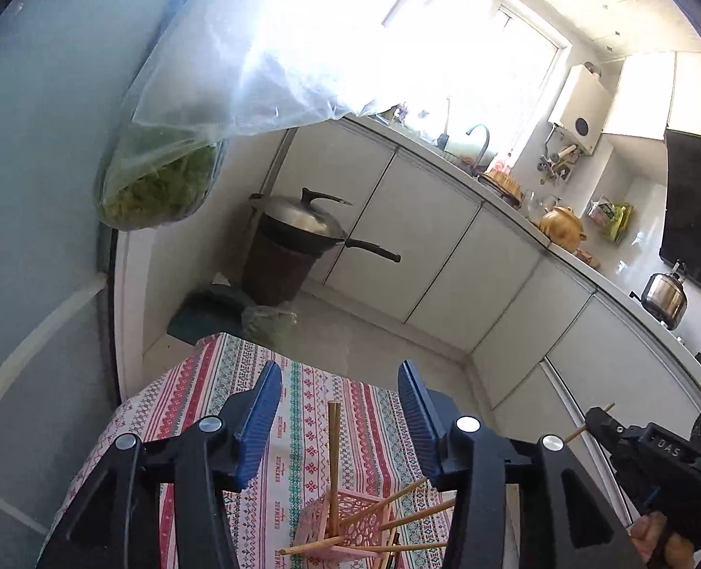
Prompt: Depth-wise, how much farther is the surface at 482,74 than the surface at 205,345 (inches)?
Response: 32.7

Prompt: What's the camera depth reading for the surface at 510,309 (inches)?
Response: 48.7

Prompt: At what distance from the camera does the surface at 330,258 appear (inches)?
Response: 47.4

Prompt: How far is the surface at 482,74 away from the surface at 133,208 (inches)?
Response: 76.4

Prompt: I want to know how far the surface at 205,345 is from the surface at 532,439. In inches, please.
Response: 40.5

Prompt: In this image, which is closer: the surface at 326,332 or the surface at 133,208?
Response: surface at 133,208

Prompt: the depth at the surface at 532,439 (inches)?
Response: 30.5

